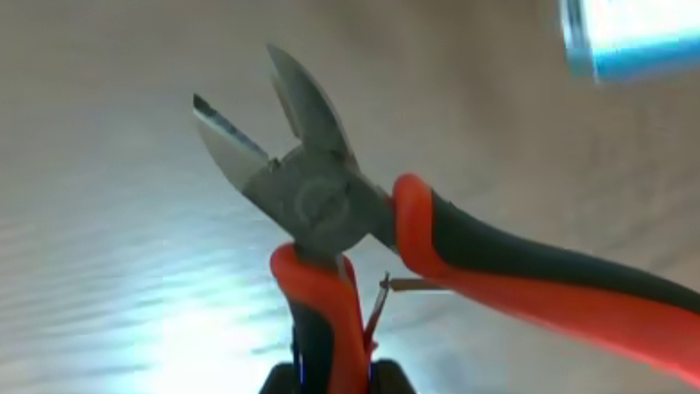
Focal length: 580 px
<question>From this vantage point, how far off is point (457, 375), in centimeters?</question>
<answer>23.5 cm or so.</answer>
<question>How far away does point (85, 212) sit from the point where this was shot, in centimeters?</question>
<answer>Depth: 21.4 cm.</answer>
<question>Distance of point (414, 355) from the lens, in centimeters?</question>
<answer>Maybe 23.2 cm.</answer>
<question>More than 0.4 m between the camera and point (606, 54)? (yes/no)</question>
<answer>no</answer>
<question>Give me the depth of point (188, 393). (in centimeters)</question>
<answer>23.5 cm or so.</answer>
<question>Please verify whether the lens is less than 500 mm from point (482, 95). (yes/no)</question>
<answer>yes</answer>
